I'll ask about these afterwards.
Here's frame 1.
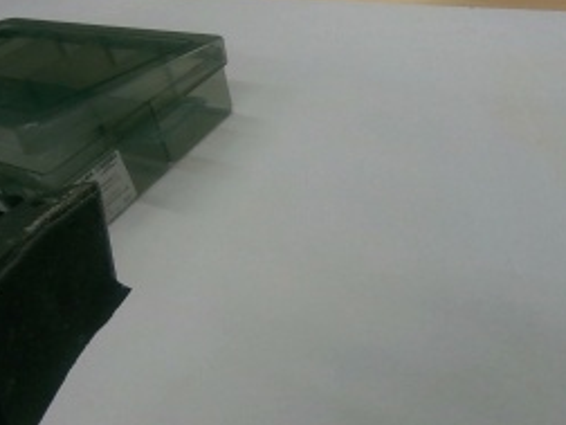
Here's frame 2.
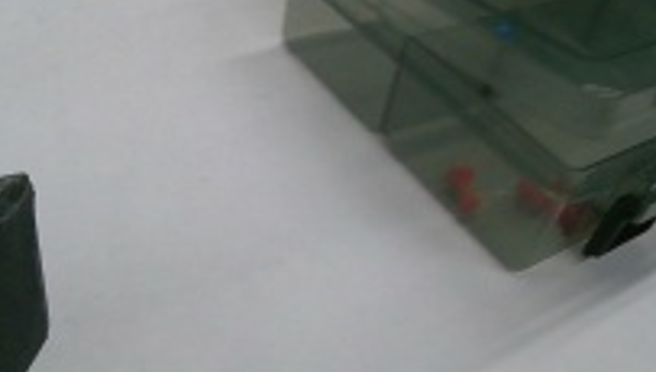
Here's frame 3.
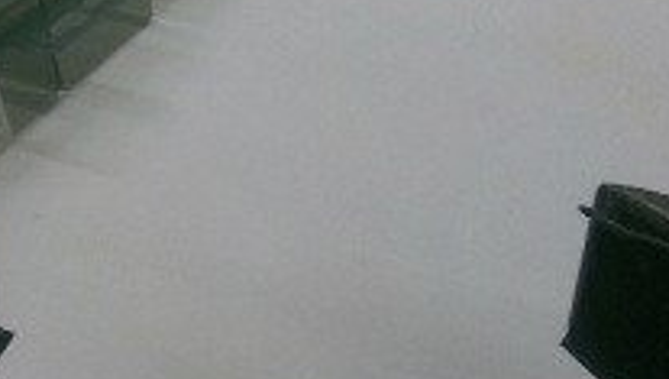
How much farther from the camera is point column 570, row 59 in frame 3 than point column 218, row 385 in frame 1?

9.9 centimeters

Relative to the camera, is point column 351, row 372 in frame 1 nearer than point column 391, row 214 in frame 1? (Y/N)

Y

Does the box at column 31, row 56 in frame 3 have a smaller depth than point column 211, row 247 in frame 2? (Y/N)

N

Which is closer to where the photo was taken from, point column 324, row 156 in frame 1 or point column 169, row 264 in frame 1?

point column 169, row 264 in frame 1

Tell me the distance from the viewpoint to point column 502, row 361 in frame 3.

about 17.0 centimeters

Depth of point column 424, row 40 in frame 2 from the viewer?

about 19.9 centimeters

